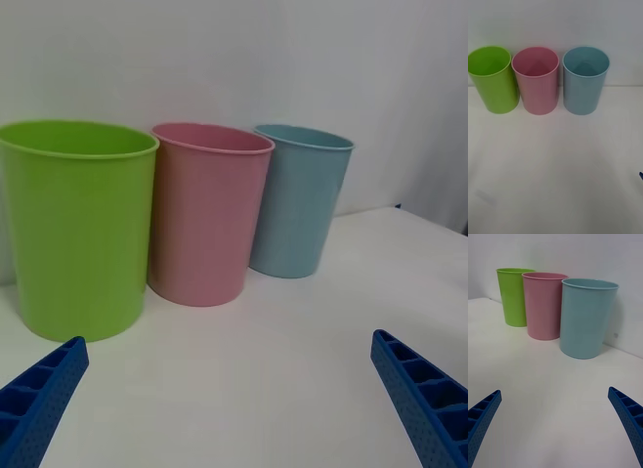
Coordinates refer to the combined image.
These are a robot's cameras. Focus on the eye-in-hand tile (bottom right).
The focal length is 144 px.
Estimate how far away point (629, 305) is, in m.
0.458
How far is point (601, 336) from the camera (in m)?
0.449
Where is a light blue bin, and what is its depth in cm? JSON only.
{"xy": [586, 320], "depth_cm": 39.9}
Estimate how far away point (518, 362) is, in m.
0.448
